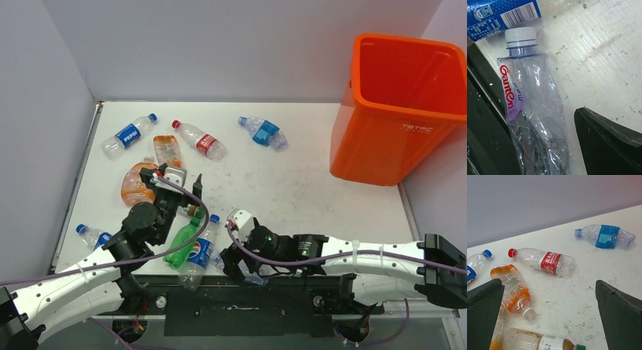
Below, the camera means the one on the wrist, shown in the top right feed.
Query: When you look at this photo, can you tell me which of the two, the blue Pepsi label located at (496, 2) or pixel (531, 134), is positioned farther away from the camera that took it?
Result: pixel (531, 134)
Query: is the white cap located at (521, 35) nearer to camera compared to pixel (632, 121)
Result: yep
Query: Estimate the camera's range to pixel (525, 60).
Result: 20.5 centimeters
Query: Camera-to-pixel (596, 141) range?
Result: 11.8 centimeters
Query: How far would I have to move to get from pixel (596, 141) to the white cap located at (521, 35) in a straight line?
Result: 12.6 centimeters
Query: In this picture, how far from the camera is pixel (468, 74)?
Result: 24.1 centimeters
